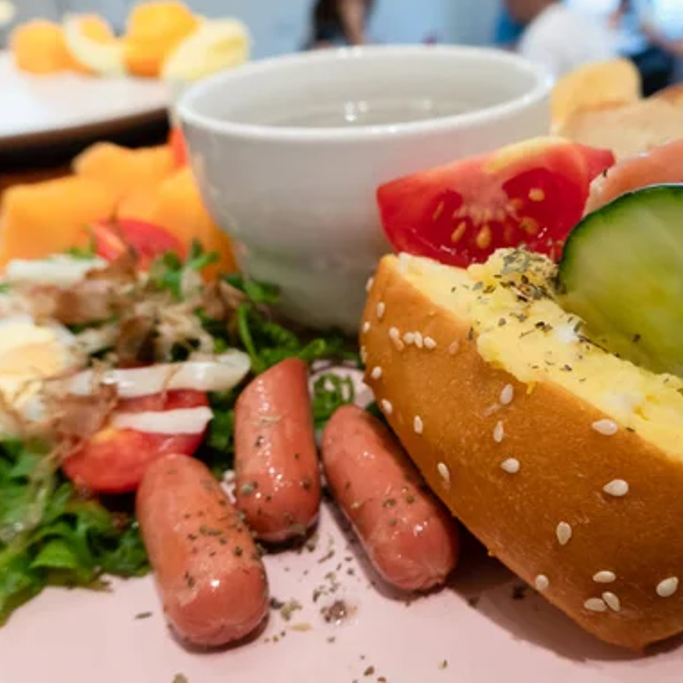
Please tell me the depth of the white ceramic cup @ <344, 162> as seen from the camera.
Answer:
roughly 24.7 centimeters
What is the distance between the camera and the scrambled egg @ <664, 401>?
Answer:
roughly 18.5 centimeters
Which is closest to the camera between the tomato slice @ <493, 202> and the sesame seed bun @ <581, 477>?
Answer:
the sesame seed bun
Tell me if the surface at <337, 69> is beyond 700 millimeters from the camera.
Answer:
no
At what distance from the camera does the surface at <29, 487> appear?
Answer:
roughly 23.1 centimeters
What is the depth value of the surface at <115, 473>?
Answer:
roughly 23.3 centimeters
